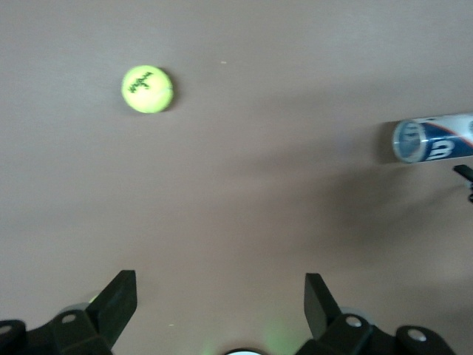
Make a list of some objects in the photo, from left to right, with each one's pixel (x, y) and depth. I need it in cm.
- yellow tennis ball: [146, 89]; 39.9 cm
- blue tennis ball can: [414, 140]; 45.6 cm

